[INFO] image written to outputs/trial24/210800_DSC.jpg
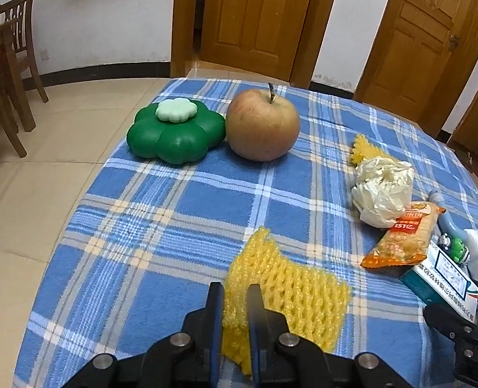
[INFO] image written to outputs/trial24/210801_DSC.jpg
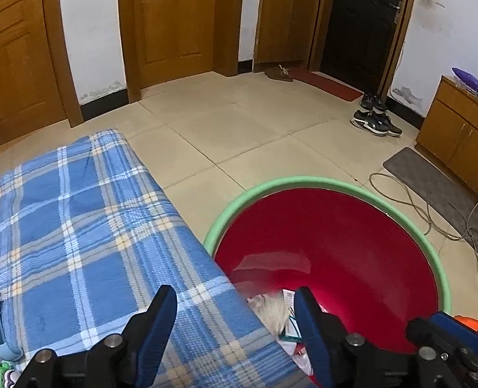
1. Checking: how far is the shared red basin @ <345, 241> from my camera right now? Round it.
31 cm
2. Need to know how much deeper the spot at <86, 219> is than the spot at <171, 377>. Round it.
8 cm
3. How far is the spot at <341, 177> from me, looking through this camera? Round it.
116 cm
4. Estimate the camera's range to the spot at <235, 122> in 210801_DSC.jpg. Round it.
146 cm
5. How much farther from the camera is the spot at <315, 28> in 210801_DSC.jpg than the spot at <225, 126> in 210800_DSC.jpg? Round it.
193 cm
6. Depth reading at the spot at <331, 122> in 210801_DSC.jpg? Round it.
158 cm
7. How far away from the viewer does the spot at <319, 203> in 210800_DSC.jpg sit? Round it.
21 cm
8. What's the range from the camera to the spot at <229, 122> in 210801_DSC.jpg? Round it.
145 cm
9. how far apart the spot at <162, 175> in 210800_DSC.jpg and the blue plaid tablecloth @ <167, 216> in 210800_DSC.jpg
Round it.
5 cm
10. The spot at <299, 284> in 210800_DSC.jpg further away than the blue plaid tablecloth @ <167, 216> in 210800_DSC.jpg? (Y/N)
N
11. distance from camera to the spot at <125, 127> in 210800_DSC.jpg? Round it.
123 cm
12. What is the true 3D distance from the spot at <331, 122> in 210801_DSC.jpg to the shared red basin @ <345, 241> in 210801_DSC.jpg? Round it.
146 cm
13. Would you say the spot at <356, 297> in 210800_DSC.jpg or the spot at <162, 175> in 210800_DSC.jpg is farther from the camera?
the spot at <162, 175> in 210800_DSC.jpg
